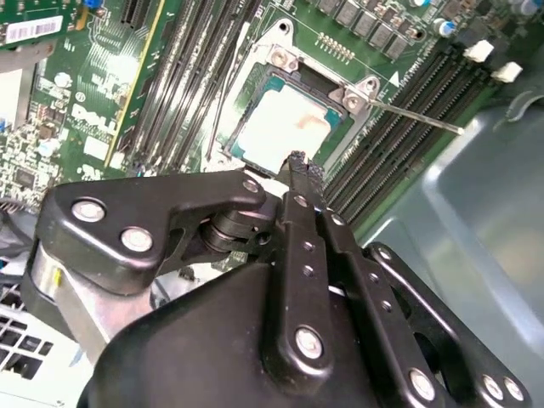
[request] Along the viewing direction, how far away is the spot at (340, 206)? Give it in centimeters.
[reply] Close to 22.7 cm.
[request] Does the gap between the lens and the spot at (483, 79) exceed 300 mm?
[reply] No
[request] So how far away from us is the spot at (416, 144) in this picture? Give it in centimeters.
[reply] Roughly 20.2 cm.
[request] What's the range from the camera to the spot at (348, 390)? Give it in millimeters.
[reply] Estimated at 65 mm.
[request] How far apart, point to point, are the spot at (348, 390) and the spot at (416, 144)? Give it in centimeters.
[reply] Somewhere around 17.1 cm.
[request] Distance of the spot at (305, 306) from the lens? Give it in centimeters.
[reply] Roughly 6.9 cm from the viewpoint.
